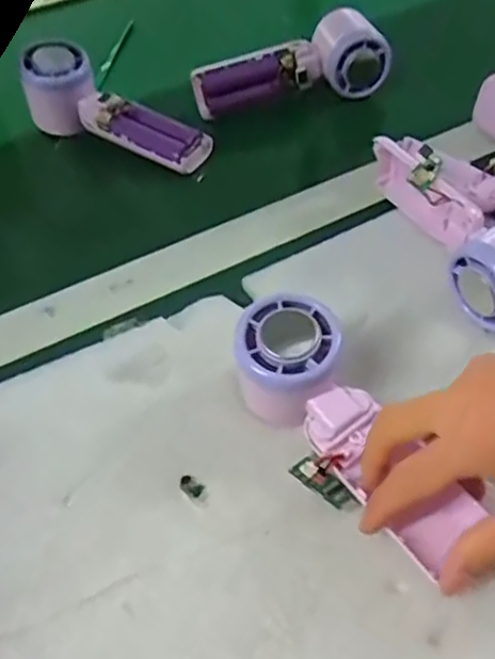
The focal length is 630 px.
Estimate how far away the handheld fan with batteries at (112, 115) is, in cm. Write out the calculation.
Edges: (20, 57), (192, 174)
Real span ~ 16.9 cm
Span in pixels = sqrt((192 - 20)**2 + (174 - 57)**2) = 208 px
Distance from the camera = focal length * real span / span in pixels = 630 * 16.9 / 208 = 51.2 cm
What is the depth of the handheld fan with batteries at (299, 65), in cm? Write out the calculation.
Edges: (202, 118), (386, 38)
Real span ~ 17.3 cm
Span in pixels = sqrt((386 - 202)**2 + (118 - 38)**2) = 201 px
Distance from the camera = focal length * real span / span in pixels = 630 * 17.3 / 201 = 54.2 cm
